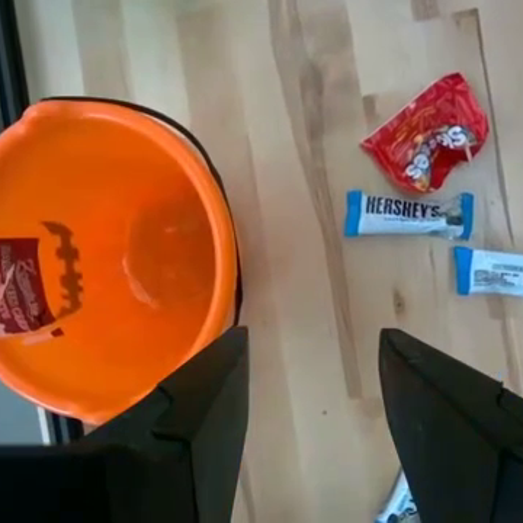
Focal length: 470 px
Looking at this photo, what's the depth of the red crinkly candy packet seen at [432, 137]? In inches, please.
12.5
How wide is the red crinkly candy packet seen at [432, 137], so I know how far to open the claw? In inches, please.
3.0
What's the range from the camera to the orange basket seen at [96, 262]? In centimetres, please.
35.7
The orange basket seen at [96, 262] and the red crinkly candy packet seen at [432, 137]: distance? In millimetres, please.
259
